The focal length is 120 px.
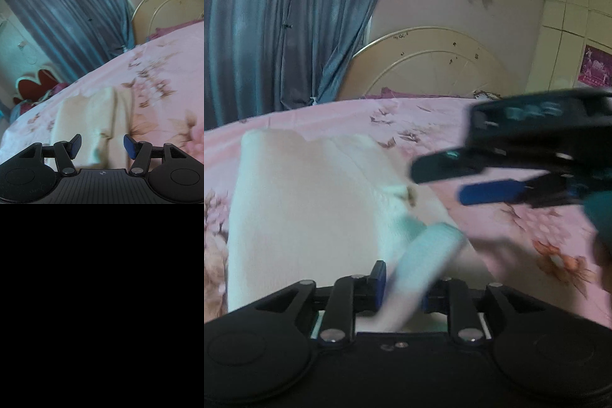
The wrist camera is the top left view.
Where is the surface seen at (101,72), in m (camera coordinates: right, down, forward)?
(-0.004, -0.124, 0.485)

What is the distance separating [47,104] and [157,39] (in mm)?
646

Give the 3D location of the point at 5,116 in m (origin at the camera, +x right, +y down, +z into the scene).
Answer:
(-2.072, 0.281, 1.860)

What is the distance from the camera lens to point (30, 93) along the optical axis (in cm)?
196.3

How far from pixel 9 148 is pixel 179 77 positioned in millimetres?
926

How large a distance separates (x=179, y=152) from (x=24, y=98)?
8.462 feet

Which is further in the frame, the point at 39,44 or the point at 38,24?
the point at 39,44

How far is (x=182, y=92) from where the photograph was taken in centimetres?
20.2

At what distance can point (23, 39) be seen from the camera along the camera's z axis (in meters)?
1.375

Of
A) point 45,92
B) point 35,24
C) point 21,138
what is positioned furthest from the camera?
point 45,92

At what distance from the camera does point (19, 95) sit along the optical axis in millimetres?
2003

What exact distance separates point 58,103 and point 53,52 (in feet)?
4.269

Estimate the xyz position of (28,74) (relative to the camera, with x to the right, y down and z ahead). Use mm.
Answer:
(-1298, -504, 1762)

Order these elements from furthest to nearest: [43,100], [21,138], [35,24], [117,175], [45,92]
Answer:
[45,92], [43,100], [35,24], [21,138], [117,175]

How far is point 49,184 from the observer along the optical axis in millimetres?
41

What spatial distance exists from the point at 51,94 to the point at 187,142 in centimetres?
183.5

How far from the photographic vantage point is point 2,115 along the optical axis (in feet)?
6.027

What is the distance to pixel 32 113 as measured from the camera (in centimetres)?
66.3

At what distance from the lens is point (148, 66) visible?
1.107 feet

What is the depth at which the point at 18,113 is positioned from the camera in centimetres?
169.9

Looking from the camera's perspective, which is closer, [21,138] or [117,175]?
[117,175]

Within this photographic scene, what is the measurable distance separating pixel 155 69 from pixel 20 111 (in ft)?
7.048

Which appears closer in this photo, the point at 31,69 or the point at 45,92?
the point at 31,69
